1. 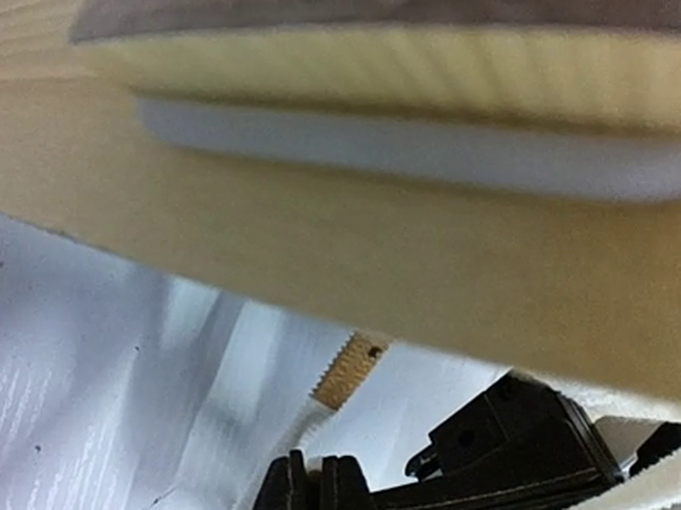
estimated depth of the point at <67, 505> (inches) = 4
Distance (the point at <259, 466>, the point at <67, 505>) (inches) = 3
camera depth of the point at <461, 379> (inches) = 13
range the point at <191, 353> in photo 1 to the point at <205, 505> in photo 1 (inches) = 2
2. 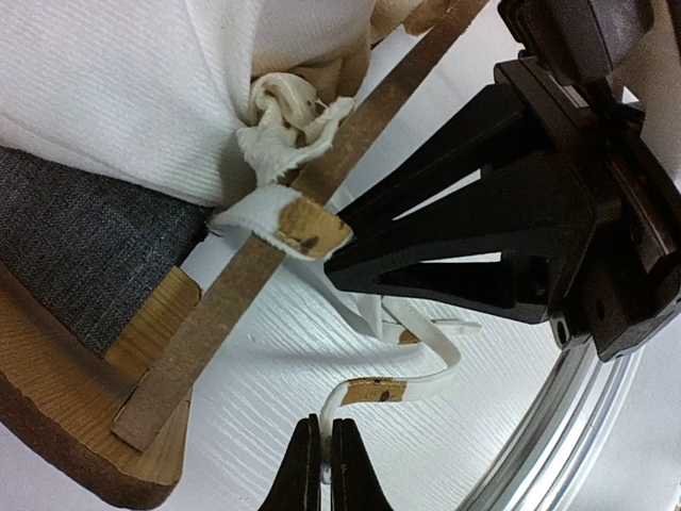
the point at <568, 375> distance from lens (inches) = 9
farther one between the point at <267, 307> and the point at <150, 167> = point at <267, 307>
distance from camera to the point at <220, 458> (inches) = 6
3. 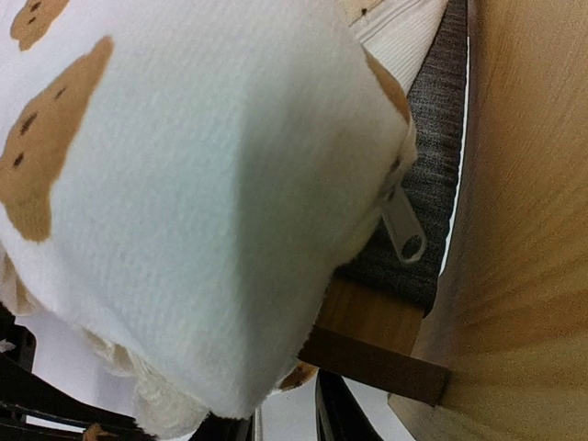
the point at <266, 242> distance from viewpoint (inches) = 2
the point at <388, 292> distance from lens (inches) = 3
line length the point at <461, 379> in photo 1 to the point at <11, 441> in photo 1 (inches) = 10
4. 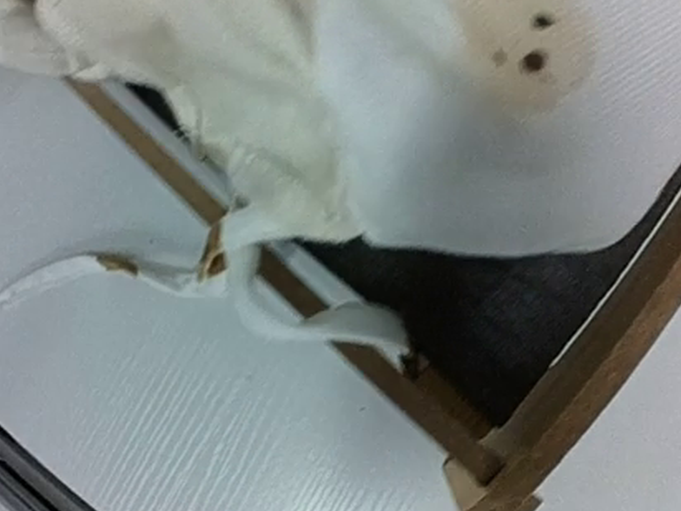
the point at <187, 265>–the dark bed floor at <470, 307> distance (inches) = 6
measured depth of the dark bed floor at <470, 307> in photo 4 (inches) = 7
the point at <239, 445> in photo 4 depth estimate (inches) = 10
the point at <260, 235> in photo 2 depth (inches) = 3
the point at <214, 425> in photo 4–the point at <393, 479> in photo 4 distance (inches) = 4
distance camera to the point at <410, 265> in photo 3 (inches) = 3
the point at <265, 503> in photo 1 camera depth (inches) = 3
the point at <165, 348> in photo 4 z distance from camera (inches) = 11
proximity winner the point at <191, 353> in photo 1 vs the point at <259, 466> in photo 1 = point at <191, 353> in photo 1
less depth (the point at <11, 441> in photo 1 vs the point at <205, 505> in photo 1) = point at <11, 441> in photo 1
